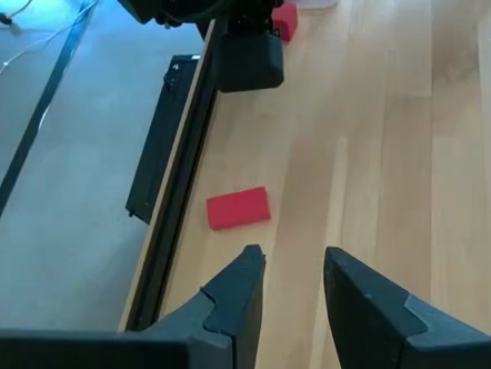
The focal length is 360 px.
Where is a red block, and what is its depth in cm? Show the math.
Position in the image: (238, 208)
Opposite edges: (208, 215), (267, 203)
Apparent span = sqrt((267 - 208)^2 + (215 - 203)^2) = 60 px
True span ≈ 6.0 cm
Depth = focal length * true span / apparent span = 360 * 6.0 / 60 = 36.0 cm
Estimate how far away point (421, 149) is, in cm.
35.9
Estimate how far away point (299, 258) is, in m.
0.339
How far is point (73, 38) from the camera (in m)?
1.875
